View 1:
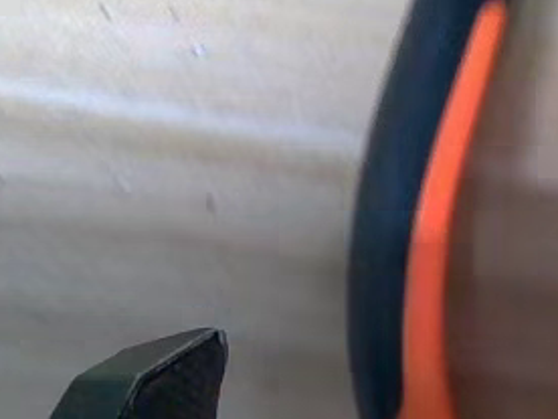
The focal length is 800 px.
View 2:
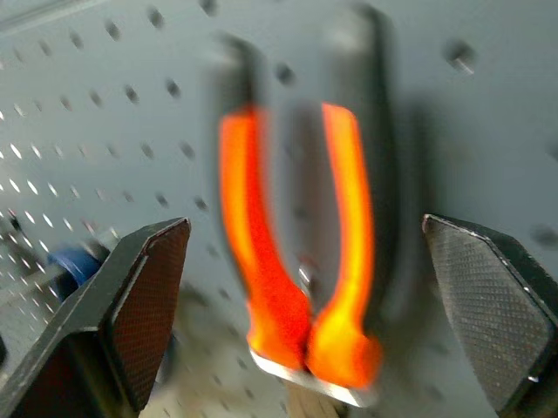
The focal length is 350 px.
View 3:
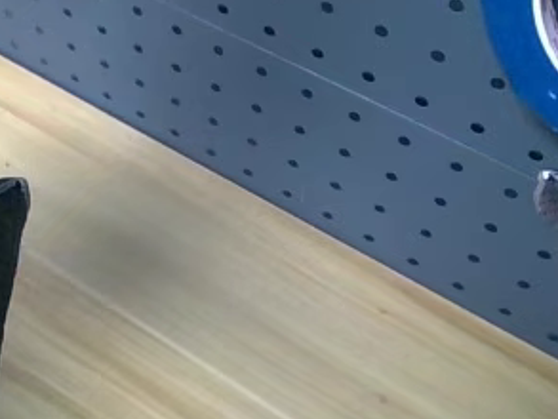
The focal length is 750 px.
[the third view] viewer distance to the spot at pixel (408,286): 39 centimeters
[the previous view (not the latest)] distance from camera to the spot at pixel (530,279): 6 centimeters
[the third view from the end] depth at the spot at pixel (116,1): 13 centimeters
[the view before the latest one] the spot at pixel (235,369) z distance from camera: 22 centimeters
